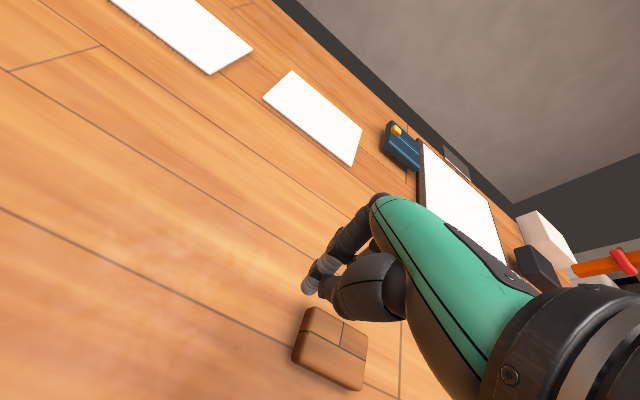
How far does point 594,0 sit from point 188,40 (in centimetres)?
384.5

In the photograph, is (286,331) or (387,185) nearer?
(286,331)

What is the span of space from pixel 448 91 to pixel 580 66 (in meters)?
1.308

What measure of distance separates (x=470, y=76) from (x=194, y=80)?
11.893 ft

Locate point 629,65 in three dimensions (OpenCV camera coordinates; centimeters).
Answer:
(333.1, -144.8, 254.5)

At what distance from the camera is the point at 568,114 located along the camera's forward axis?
2.992 meters

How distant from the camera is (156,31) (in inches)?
14.46

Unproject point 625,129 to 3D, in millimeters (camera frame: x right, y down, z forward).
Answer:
(3802, -877, 2942)

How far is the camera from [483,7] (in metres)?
2.535

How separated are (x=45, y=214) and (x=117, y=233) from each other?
0.053 m

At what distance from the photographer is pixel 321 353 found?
257 mm

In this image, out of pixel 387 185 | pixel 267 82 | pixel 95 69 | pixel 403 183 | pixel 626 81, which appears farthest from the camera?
pixel 626 81

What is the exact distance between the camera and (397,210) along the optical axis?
0.115 m

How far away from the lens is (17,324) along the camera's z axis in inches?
6.71

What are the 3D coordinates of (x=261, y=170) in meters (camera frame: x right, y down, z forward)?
(-0.090, -0.045, 0.363)

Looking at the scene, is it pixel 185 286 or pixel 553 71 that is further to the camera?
pixel 553 71

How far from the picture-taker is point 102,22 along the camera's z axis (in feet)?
1.083

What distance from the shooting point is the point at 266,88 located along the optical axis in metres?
0.469

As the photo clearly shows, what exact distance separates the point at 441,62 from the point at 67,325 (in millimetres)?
3748

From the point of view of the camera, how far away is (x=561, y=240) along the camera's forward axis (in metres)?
0.945

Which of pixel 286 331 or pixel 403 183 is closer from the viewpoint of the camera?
pixel 286 331

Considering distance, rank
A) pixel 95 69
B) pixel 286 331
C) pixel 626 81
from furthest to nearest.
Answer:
pixel 626 81
pixel 95 69
pixel 286 331

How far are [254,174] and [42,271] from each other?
22.6 centimetres
